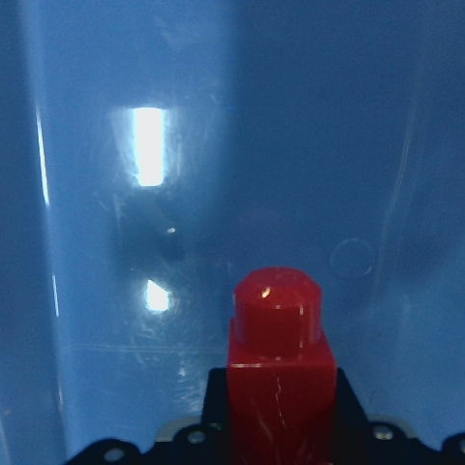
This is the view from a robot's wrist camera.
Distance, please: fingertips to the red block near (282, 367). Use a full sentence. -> The gap from the gripper tips to the red block near (282, 367) is around 3.8 cm.
